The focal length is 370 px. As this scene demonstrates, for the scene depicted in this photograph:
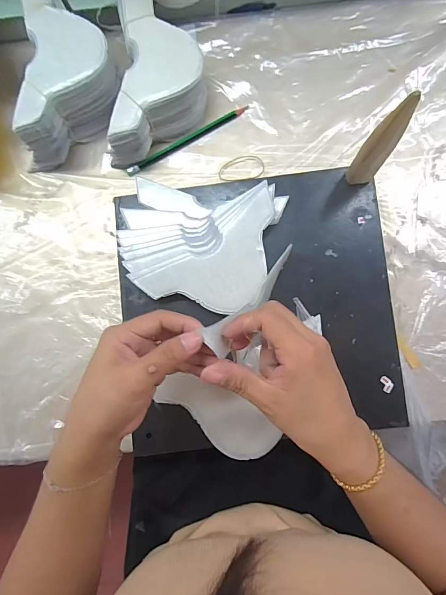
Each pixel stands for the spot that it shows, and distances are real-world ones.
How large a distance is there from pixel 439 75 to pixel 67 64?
43.2 cm

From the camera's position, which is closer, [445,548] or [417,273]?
[445,548]

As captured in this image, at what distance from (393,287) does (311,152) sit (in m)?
0.192

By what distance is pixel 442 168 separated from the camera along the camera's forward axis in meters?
0.434

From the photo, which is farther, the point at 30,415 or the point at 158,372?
the point at 30,415

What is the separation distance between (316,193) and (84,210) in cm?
28.2

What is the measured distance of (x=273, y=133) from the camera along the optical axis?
456 mm

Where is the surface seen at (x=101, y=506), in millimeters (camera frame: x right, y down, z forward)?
(-101, 174, 305)

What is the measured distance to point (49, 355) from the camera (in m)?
0.440

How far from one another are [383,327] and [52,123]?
0.432 m

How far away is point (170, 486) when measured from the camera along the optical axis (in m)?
0.477

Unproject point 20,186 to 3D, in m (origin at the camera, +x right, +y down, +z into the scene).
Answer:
(-0.254, -0.139, 0.466)

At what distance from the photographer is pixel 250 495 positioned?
426 mm

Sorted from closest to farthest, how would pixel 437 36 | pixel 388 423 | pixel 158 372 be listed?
pixel 158 372
pixel 388 423
pixel 437 36

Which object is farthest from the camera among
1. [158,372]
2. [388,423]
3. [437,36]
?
[437,36]

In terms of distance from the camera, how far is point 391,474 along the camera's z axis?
287 millimetres

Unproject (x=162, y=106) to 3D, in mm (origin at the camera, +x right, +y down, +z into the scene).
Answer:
(-67, -213, 411)

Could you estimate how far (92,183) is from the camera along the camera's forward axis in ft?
1.513

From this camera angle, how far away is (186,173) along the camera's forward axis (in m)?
0.459

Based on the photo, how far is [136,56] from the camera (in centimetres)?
41.2

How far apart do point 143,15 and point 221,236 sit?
269 mm

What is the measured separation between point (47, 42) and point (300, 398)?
0.439m

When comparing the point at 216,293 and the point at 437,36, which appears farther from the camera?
the point at 437,36
